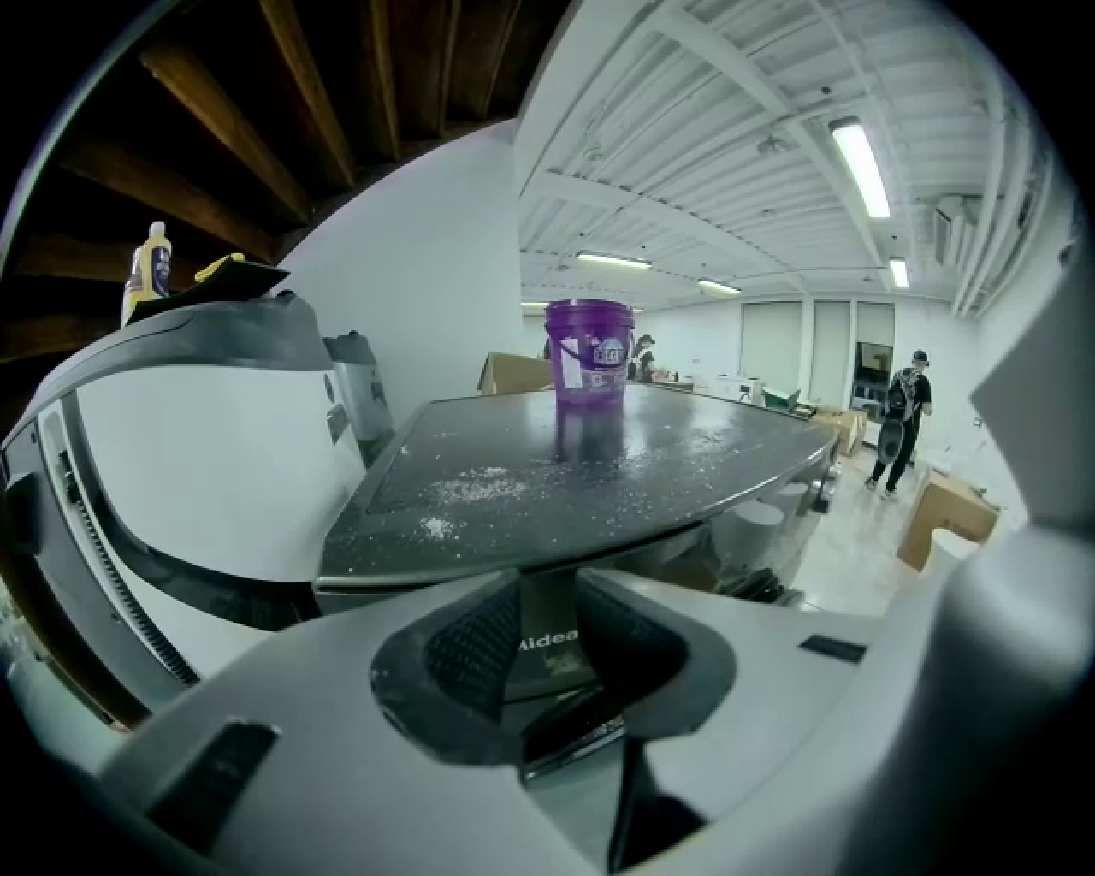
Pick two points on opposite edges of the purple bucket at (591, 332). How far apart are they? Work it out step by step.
Real size ≈ 14.1 cm
Edges: (551, 352), (628, 352)
Size in the image = 628 − 551 = 77 px
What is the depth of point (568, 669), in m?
0.13
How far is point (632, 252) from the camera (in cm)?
329.6
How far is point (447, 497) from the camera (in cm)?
17.1
